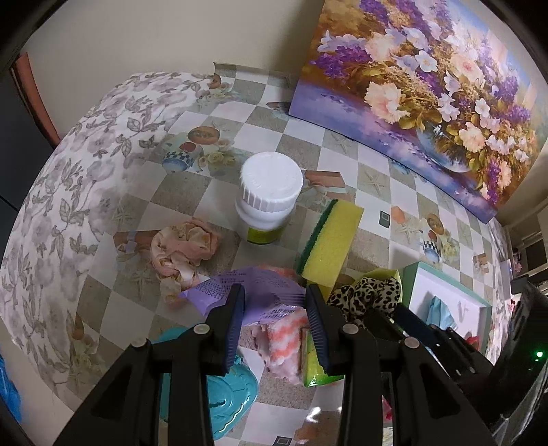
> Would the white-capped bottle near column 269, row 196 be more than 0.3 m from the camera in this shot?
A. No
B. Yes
A
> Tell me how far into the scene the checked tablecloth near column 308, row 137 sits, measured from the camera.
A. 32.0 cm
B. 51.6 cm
A
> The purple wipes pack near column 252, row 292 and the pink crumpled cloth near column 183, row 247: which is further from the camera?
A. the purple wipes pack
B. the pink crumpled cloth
B
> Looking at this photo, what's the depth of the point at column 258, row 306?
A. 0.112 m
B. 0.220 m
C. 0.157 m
A
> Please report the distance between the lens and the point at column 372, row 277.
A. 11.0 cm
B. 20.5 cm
B
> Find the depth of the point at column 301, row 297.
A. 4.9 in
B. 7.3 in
A
